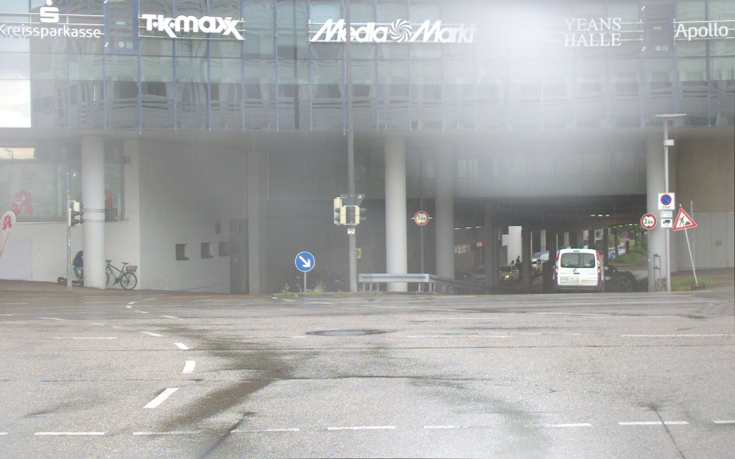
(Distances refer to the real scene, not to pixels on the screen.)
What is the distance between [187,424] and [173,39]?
38.2 metres

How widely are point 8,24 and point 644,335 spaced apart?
3033 centimetres

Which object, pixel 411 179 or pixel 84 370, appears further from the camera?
pixel 411 179

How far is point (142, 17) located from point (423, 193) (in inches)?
654

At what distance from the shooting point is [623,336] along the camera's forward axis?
18.2 meters

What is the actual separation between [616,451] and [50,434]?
408 cm

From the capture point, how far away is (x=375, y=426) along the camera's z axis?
32.3ft

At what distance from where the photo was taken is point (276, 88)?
45.9 m

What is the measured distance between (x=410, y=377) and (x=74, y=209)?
37.3m

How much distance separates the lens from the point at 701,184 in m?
55.0

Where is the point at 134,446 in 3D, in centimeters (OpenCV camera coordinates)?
(-158, 151, 899)

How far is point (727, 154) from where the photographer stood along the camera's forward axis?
5469cm

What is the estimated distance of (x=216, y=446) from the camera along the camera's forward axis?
901 centimetres

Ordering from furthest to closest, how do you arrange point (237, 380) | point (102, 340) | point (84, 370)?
point (102, 340) > point (84, 370) > point (237, 380)

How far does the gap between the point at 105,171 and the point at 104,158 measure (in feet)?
1.51

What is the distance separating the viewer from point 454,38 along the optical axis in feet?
153

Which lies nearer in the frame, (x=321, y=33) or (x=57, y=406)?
(x=57, y=406)

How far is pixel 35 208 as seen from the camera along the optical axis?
48536mm

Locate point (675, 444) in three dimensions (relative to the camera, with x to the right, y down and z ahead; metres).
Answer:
(2.12, 1.49, 8.95)

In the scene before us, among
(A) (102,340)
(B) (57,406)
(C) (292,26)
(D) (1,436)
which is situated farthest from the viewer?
(C) (292,26)

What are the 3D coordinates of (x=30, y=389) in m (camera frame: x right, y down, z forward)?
(-3.21, 1.57, 12.57)

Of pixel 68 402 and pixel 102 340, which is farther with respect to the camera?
pixel 102 340

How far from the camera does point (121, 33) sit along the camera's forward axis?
145 feet
